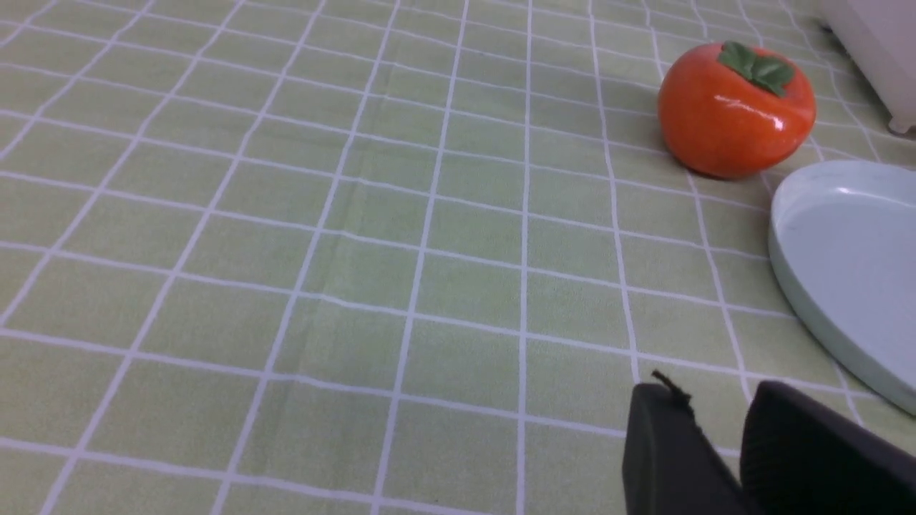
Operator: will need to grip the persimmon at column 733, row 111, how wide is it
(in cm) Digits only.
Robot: 8
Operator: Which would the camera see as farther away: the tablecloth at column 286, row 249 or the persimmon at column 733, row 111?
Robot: persimmon
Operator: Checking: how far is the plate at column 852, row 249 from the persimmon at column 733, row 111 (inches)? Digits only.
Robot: 4
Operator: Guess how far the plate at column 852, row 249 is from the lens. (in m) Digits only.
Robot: 0.32
